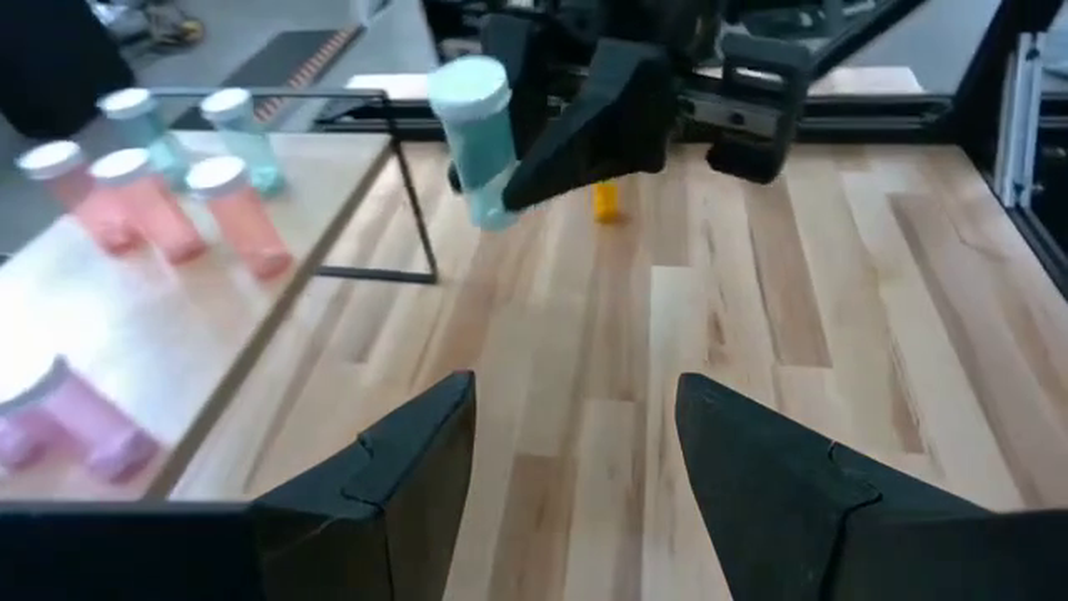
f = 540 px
distance from camera to the white cap seen at (469, 92) (mm)?
Answer:
160
Guess the length of the pink bottle seen at (217, 181). [mm]
Answer:
65
Please work out how wide the pink bottle seen at (217, 181) is. [mm]
Answer:
22
Please determine how far apart the pink bottle seen at (217, 181) and the white cap seen at (469, 92) are. [mm]
Answer:
160
